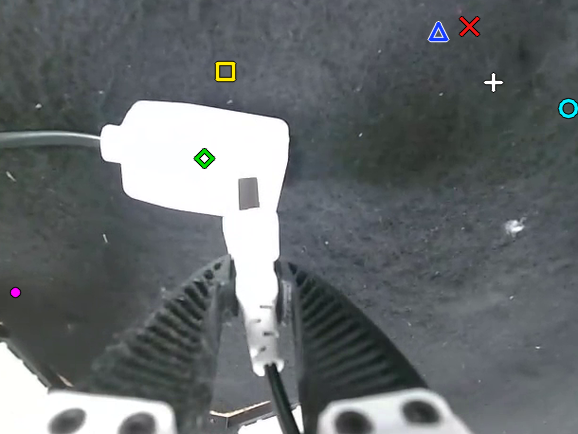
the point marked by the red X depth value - 0.115m.
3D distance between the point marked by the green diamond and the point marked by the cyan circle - 0.111m.
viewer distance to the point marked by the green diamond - 0.130m.
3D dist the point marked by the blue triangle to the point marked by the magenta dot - 0.200m.
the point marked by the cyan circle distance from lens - 0.131m.
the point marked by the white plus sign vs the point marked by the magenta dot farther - The point marked by the magenta dot.
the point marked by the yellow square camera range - 0.124m.
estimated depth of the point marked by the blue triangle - 0.116m.
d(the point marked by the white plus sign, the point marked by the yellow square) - 0.077m.
